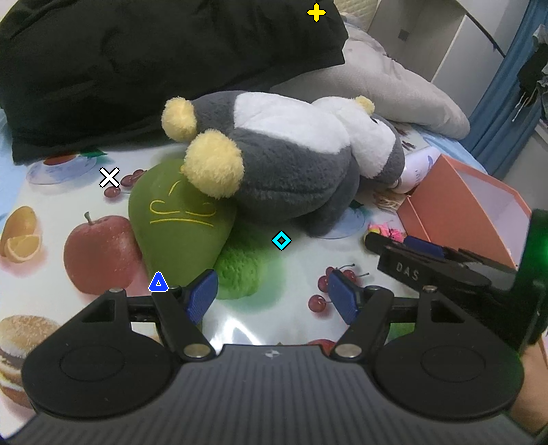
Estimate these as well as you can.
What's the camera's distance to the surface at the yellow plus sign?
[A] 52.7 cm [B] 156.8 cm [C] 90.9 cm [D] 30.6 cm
D
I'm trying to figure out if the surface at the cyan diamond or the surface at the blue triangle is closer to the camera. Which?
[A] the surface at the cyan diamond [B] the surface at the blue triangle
B
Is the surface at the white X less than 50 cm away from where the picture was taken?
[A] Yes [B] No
A
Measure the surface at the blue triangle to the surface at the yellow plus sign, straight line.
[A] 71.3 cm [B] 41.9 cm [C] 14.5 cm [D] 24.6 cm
B
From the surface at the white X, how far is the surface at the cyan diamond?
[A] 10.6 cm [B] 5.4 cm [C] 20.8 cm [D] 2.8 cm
C
